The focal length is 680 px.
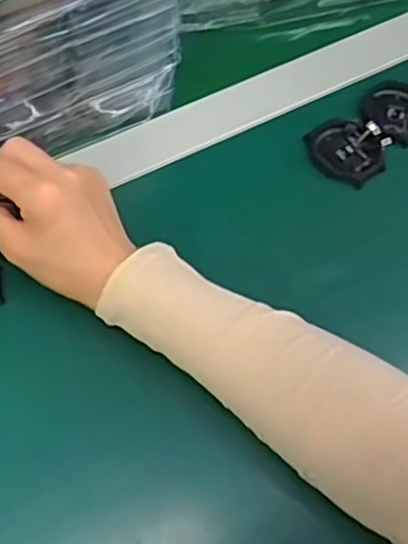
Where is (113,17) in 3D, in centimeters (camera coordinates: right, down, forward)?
(-5.8, -16.4, 42.1)

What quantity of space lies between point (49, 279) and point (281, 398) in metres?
0.147

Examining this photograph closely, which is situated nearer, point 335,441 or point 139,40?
point 335,441

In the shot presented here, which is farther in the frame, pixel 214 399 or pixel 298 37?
pixel 298 37

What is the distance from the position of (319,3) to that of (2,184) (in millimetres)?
334

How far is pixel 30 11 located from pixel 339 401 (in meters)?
0.276

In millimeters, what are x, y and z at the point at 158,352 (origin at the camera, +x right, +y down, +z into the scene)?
(-28, 47, 406)

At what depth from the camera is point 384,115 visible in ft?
1.730

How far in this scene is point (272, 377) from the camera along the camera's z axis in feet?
1.254

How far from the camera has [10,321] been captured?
417 mm

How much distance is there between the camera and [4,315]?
41.7cm

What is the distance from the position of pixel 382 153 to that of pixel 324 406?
21.2 centimetres

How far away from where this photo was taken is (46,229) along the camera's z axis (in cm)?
37.9

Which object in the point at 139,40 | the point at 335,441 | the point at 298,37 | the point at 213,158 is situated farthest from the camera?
the point at 298,37

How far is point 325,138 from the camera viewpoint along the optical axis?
0.507 metres

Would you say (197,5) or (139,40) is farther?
(197,5)

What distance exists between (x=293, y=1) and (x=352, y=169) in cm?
17.3

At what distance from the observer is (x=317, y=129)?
1.666 feet

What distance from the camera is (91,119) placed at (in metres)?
0.481

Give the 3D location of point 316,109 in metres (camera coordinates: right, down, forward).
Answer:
(0.081, -0.120, 0.508)

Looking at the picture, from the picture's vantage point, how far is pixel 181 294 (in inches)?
15.61

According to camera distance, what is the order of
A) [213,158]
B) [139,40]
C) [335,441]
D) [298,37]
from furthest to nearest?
1. [298,37]
2. [213,158]
3. [139,40]
4. [335,441]

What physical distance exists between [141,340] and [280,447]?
0.317 feet
